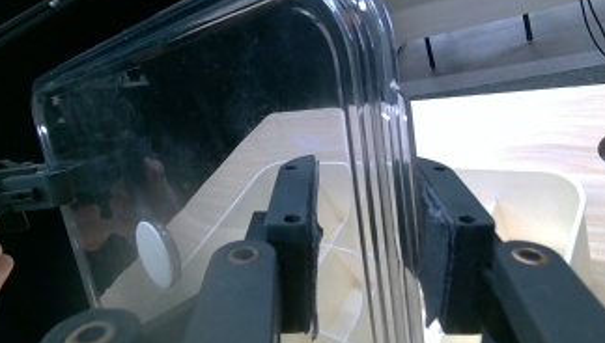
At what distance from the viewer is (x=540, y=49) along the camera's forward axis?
1.482 m

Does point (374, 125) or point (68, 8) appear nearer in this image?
point (374, 125)

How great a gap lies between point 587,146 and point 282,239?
33.8 centimetres

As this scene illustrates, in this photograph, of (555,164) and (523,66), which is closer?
(555,164)

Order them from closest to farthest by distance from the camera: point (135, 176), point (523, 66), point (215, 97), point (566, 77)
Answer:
point (215, 97) < point (135, 176) < point (566, 77) < point (523, 66)

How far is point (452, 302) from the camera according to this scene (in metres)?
0.077

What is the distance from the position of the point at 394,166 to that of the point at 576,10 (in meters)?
1.891

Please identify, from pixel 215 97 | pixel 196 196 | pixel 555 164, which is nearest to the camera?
pixel 215 97

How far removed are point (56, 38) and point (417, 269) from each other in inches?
54.19

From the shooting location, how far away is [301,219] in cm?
7.7

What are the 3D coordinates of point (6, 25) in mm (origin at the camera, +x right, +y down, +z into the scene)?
(-774, -385, 1097)

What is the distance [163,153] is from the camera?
0.736 feet

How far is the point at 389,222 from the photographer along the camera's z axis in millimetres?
92

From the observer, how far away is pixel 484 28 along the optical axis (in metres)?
1.794

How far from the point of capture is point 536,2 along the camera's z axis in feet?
4.220

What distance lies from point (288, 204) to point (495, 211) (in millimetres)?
228

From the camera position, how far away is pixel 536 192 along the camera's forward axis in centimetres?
23.8

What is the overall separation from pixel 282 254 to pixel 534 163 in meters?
0.327

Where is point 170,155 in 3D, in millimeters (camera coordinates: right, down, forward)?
(-70, -9, 221)

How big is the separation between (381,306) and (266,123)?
0.327 ft

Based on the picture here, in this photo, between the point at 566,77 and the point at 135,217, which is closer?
the point at 135,217

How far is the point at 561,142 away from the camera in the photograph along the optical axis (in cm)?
33.3

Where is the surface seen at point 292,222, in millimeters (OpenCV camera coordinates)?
(-2, 10, 76)
